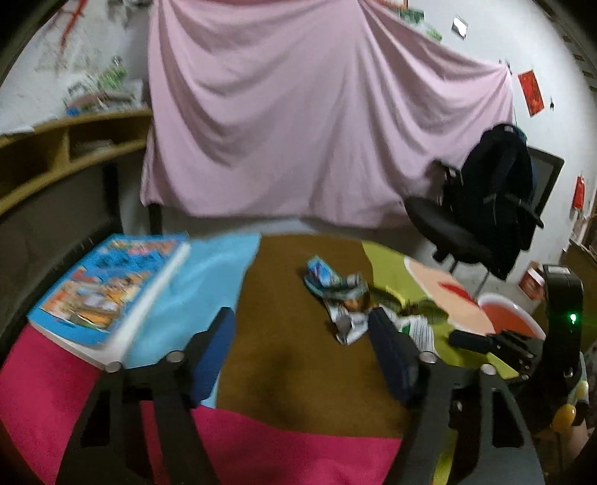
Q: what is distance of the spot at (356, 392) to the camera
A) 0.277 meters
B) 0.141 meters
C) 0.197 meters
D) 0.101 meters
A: B) 0.141 meters
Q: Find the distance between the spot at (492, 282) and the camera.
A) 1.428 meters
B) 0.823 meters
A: A) 1.428 meters
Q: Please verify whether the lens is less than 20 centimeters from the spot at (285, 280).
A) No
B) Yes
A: A) No
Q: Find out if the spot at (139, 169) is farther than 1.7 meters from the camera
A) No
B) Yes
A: A) No
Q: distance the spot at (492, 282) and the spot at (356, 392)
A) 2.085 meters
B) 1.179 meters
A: A) 2.085 meters
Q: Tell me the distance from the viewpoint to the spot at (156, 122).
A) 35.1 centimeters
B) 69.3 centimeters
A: B) 69.3 centimeters
